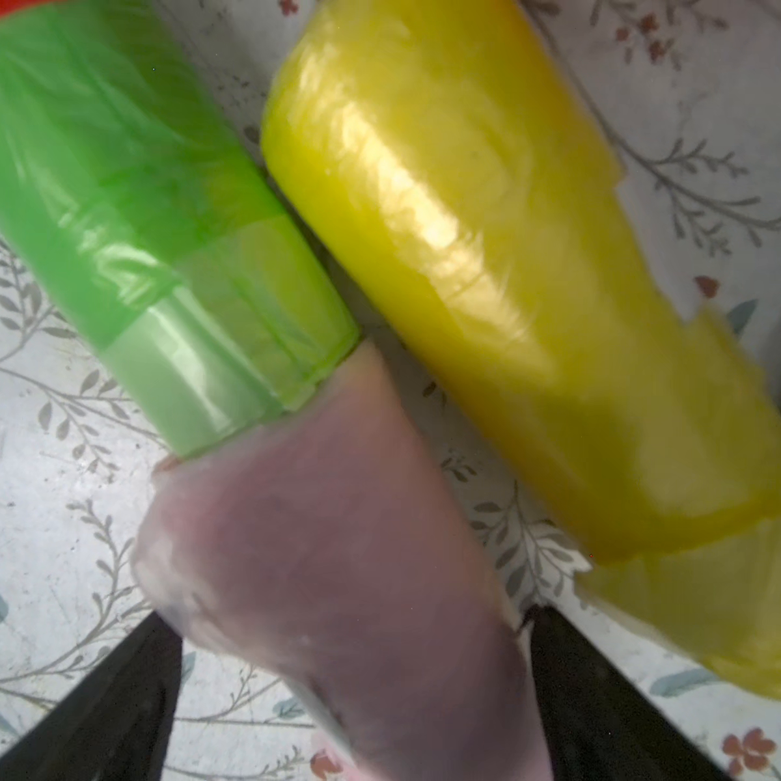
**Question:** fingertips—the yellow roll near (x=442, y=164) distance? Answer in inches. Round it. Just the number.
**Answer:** 3

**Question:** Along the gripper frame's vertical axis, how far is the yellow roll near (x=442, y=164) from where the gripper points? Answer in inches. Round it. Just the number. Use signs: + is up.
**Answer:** 3

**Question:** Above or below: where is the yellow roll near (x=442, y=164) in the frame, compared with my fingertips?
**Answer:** above

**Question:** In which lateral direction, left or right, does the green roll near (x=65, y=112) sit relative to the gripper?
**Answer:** left

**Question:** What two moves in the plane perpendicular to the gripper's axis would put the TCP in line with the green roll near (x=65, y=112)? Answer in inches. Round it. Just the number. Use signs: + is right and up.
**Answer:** -2, 4

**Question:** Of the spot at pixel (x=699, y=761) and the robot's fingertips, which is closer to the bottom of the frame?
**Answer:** the spot at pixel (x=699, y=761)

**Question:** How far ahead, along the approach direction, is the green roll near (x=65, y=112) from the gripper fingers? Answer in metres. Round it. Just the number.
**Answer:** 0.01

